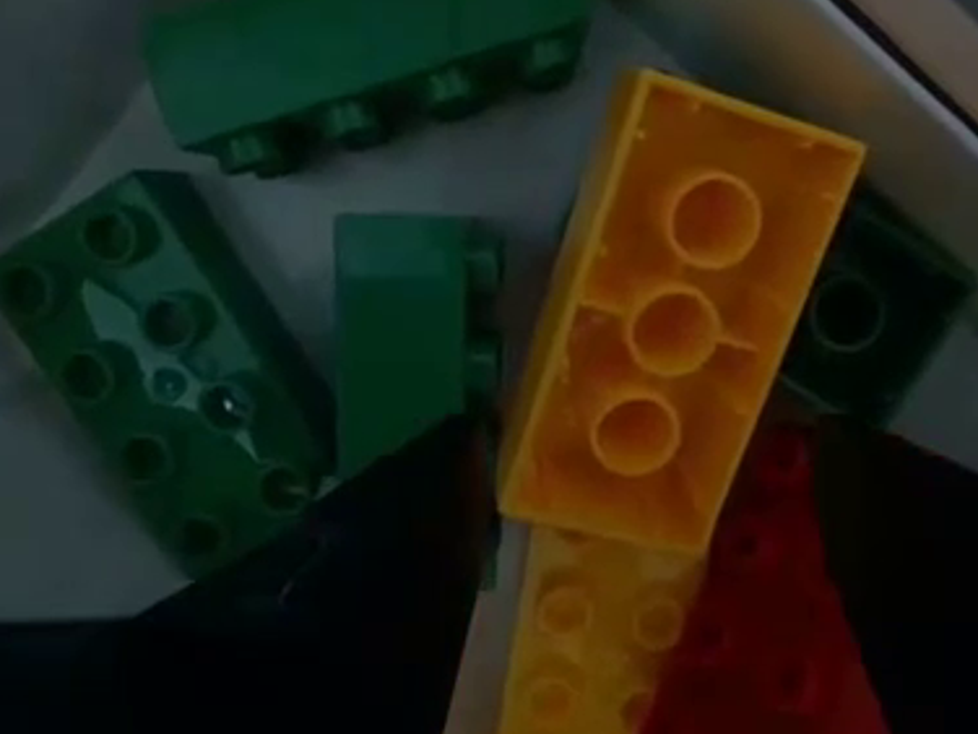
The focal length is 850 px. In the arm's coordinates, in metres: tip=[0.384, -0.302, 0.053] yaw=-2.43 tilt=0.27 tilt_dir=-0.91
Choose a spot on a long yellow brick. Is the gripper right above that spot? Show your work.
Long yellow brick: at (680, 318)
Spot straight below the gripper: (653, 430)
Offset right in the image ≈ 0.003 m
Offset up in the image ≈ 0.016 m
Image right, in the arm's axes = (cos(yaw), sin(yaw)) = (cos(-2.43), sin(-2.43)) = (-0.757, -0.653)
Image up, in the arm's axes = (-sin(yaw), cos(yaw)) = (0.653, -0.757)
Move = offset right × image right + offset up × image up = 0.003 × (-0.757, -0.653) + 0.016 × (0.653, -0.757) = (0.008, -0.014) m
New position = tip + move = (0.384, -0.302) + (0.008, -0.014) = (0.392, -0.316) m
Distance to move = √(0.008² + (-0.014)²) = 0.016 m
Lined up (within 0.02 m)? 0.016 < 0.02, so yes
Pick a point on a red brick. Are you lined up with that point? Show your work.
Red brick: at (779, 612)
Spot straight below the gripper: (653, 430)
Offset right in the image ≈ 0.021 m
Offset up in the image ≈ -0.032 m
Image right, in the arm's axes = (cos(yaw), sin(yaw)) = (cos(-2.43), sin(-2.43)) = (-0.757, -0.653)
Image up, in the arm's axes = (-sin(yaw), cos(yaw)) = (0.653, -0.757)
Move = offset right × image right + offset up × image up = 0.021 × (-0.757, -0.653) + (-0.032) × (0.653, -0.757) = (-0.037, 0.011) m
New position = tip + move = (0.384, -0.302) + (-0.037, 0.011) = (0.347, -0.291) m
Distance to move = √((-0.037)² + 0.011²) = 0.039 m
Lined up (within 0.02 m)? 0.039 ≥ 0.02, so no
